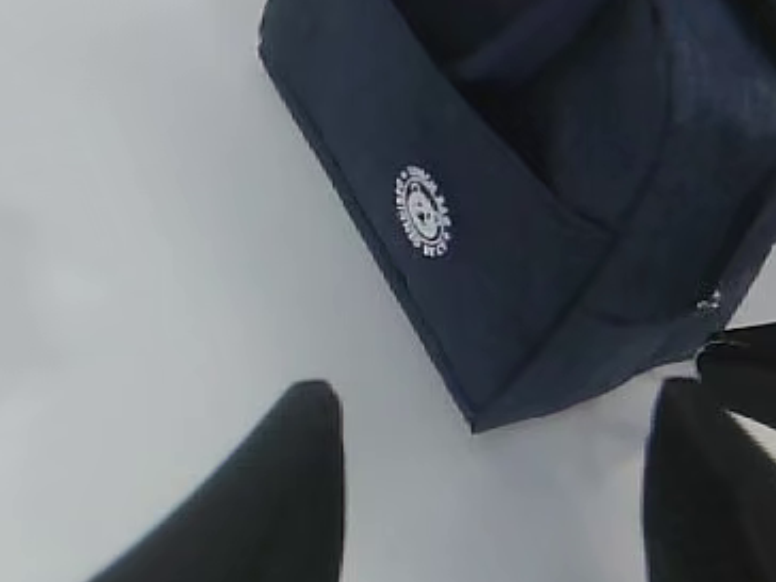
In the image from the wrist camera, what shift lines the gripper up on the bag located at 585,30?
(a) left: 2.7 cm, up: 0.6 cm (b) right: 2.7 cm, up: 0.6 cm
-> b
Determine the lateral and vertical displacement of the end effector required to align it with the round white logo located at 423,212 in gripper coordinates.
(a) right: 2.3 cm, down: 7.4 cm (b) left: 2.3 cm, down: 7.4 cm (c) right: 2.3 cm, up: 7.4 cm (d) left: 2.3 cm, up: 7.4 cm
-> b
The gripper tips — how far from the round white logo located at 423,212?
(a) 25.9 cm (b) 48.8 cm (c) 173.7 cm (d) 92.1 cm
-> a
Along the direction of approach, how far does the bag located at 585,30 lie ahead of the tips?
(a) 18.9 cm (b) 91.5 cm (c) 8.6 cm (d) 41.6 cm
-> a
